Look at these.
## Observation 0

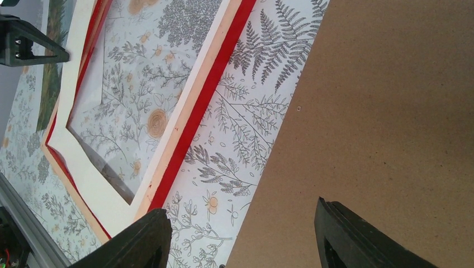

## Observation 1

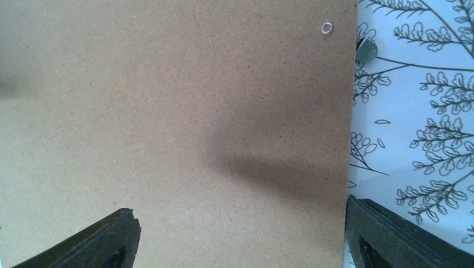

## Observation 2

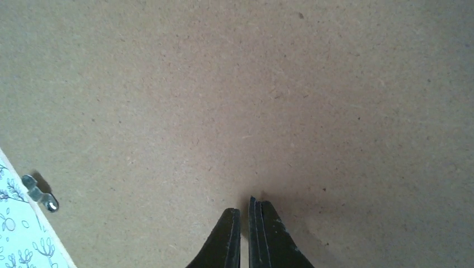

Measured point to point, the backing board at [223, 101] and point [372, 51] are 2.2 in apart.
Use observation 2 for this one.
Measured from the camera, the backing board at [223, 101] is 3.8 in away.
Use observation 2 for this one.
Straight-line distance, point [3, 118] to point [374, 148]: 6.9 in.
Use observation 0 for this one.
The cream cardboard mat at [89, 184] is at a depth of 14.4 in.
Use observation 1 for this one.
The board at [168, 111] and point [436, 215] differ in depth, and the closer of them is point [436, 215].
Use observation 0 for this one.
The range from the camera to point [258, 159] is 9.2 in.
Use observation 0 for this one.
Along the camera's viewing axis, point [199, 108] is 10.8 in out.
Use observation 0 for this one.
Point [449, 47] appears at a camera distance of 6.4 in.
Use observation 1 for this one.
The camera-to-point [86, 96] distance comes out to 6.1 in.
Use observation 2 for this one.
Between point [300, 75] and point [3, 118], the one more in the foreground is point [300, 75].
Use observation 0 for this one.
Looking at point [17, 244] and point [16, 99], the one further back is point [16, 99].
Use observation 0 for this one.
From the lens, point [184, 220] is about 10.7 in away.
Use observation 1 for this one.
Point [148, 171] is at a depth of 5.5 in.
